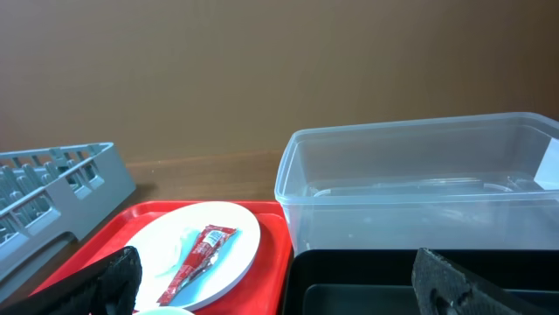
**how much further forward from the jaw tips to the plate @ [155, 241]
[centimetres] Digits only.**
24.1

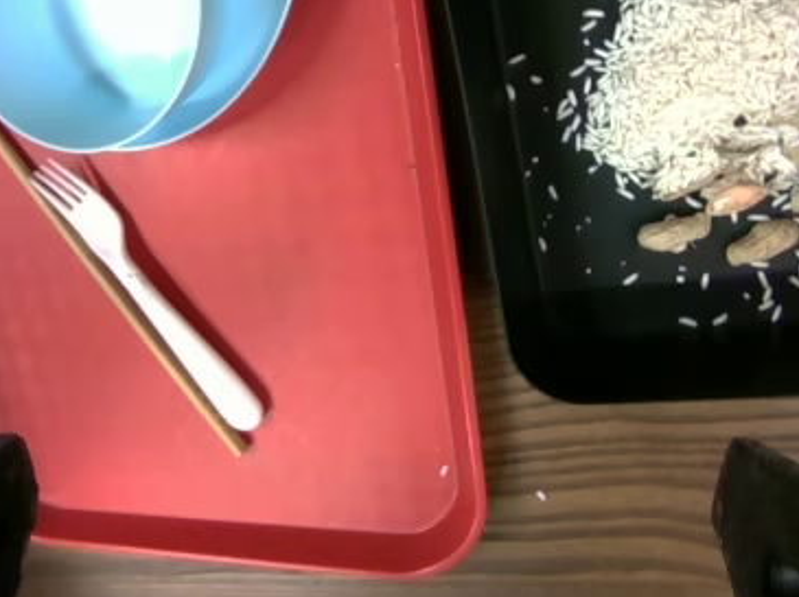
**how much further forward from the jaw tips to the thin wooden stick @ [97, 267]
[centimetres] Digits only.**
22.8

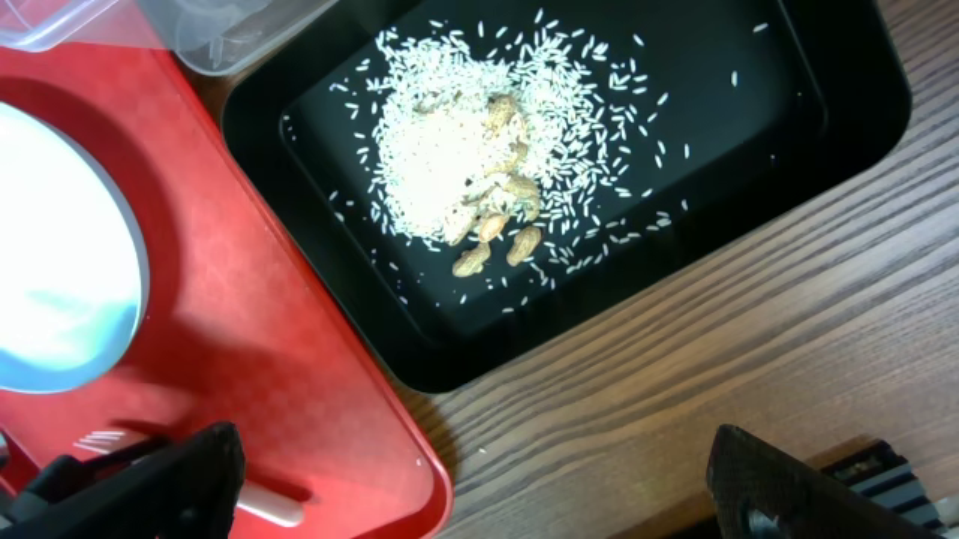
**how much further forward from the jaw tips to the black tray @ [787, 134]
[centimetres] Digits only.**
18.3

